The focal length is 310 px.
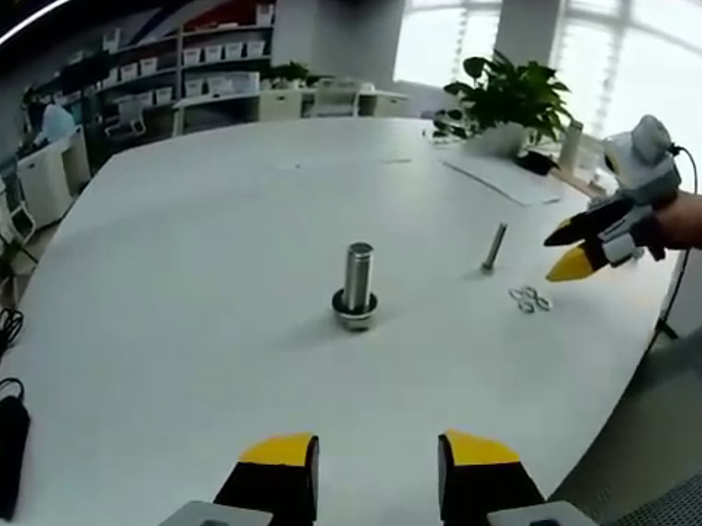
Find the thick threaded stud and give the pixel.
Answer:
[356, 281]

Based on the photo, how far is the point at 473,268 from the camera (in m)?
0.331

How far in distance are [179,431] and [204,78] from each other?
505.0cm

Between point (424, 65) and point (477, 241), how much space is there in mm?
3992

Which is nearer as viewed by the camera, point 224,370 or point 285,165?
point 224,370

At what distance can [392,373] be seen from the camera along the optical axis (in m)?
0.212

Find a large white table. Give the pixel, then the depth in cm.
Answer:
[180,281], 28.1 cm

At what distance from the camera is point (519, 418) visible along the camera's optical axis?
17.9 cm

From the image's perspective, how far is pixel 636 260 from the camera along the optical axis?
0.428 metres

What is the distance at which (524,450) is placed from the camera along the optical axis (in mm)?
157

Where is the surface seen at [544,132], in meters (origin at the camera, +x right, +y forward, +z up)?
(0.642, 0.840, 0.471)

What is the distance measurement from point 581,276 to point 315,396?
27.9 cm

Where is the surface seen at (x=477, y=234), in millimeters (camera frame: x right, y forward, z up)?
(173, 401, 42)

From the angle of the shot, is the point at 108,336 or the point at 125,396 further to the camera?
the point at 108,336

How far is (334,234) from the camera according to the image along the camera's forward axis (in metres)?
0.366

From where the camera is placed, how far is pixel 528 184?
0.654 metres

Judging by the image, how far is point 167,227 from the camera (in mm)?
367

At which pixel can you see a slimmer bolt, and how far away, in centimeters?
[495, 249], 31.0 centimeters

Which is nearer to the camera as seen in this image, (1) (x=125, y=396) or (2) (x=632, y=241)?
(1) (x=125, y=396)

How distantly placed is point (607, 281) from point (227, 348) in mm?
495
